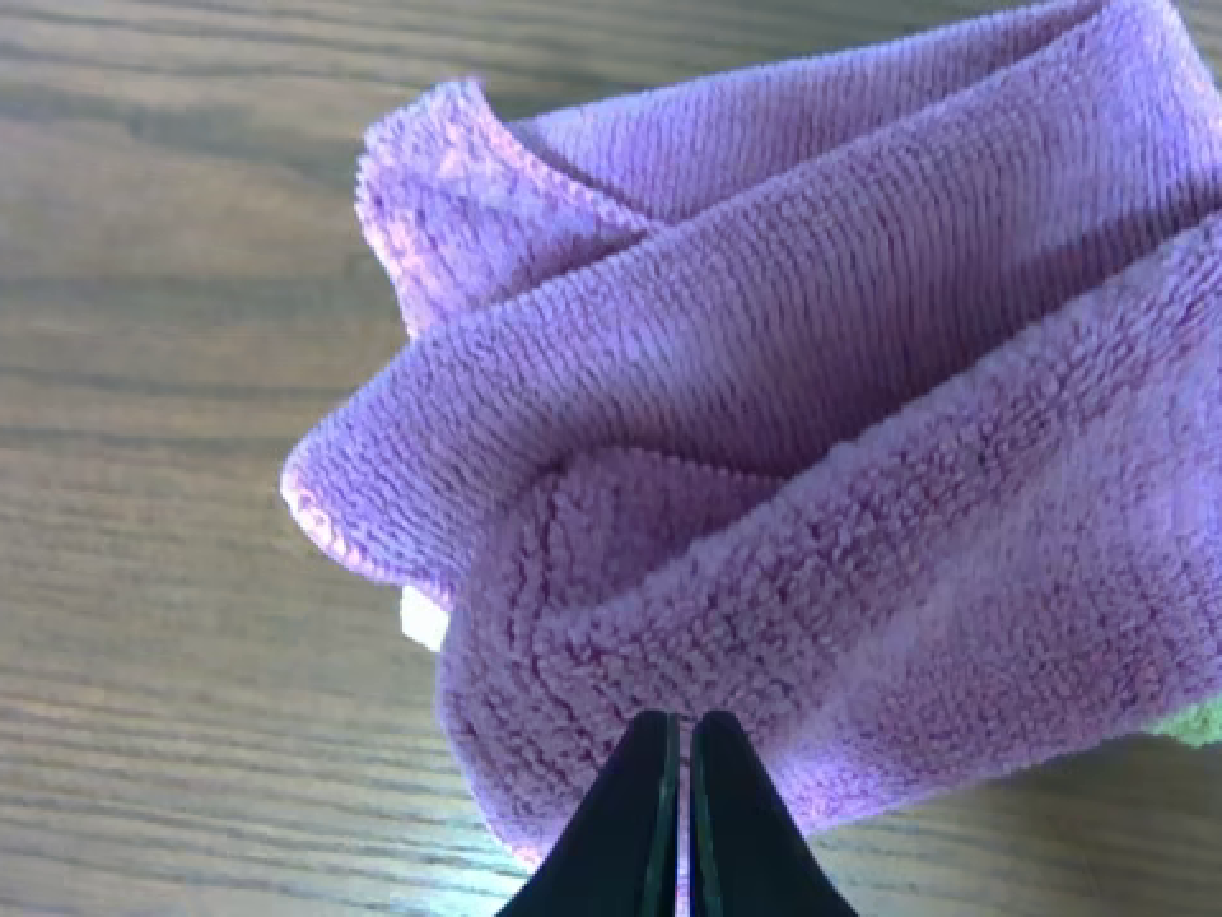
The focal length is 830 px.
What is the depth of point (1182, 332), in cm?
11.4
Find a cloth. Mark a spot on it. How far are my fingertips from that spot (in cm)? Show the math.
Where the fingertips would meet: at (672, 751), depth ≈ 9.5 cm
Cloth: at (854, 447), depth ≈ 11.1 cm
Forward = object depth - fingertip depth = 11.1 - 9.5 = 1.6 cm
Right of the fingertips ≈ 2.4 cm
Down from the fingertips ≈ -3.5 cm
Straight-line distance = sqrt(forward^2 + right^2 + down^2) = sqrt(1.6^2 + 2.4^2 + (-3.5)^2) = 4.5 cm
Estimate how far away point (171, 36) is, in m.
0.21
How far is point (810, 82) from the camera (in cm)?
14.4
